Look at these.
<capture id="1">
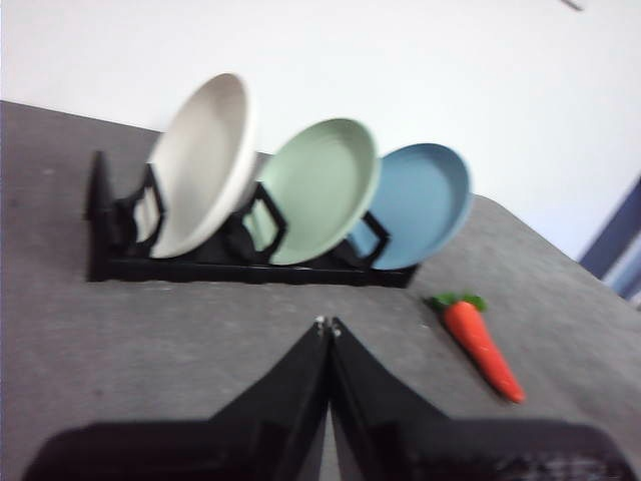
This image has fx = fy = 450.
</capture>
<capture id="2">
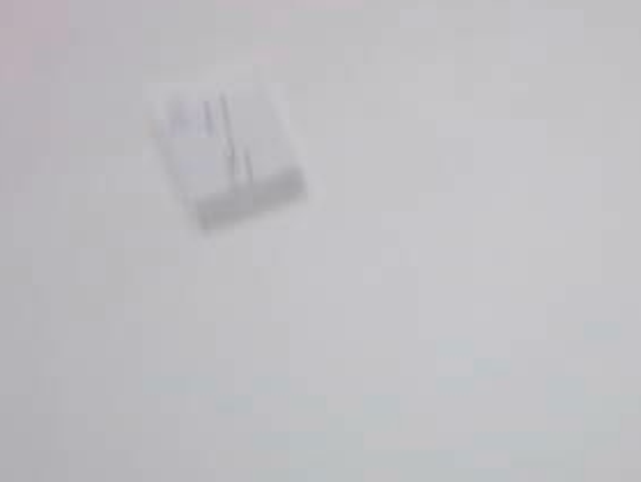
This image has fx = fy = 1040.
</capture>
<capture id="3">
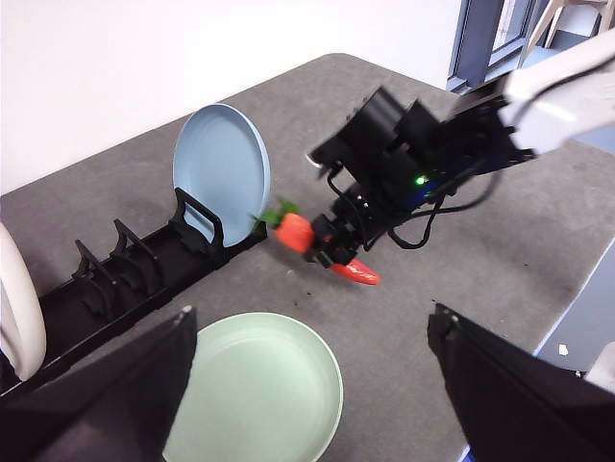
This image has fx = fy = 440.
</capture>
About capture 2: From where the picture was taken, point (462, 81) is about 81.7 centimetres away.
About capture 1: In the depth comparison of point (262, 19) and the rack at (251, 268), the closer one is the rack at (251, 268).
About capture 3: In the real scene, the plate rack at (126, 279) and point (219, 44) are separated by 55.9 centimetres, point to point.
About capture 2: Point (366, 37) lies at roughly 81.2 centimetres from the camera.
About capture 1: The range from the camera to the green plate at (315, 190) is 56.2 centimetres.
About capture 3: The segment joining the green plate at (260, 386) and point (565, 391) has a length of 44.8 centimetres.
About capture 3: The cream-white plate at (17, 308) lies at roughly 39.5 centimetres from the camera.
